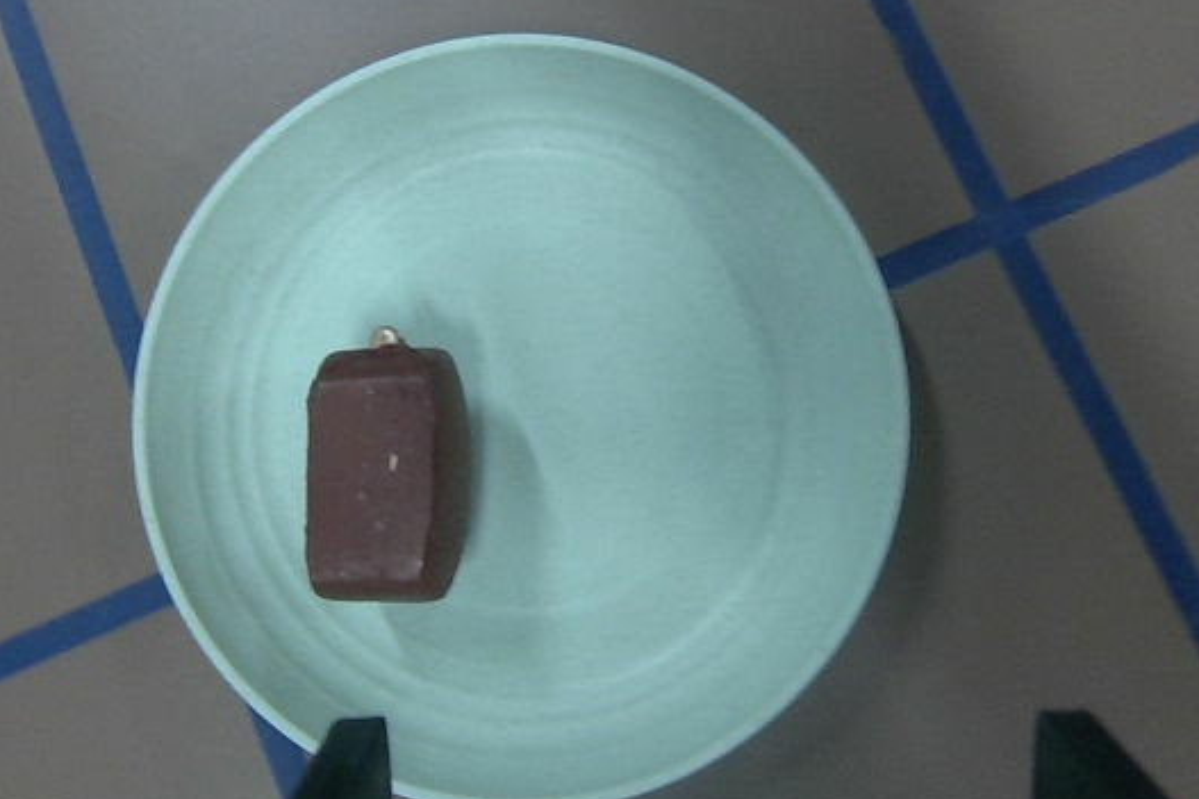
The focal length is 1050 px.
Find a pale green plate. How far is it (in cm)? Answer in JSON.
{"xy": [654, 294], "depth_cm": 29.2}
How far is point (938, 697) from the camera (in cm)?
27.8
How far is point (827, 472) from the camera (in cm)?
27.4
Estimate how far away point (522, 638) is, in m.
0.281
